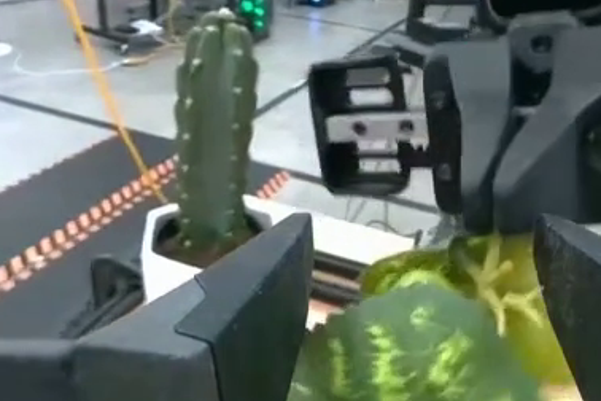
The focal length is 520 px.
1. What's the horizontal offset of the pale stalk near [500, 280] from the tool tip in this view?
Right: 1.7 cm.
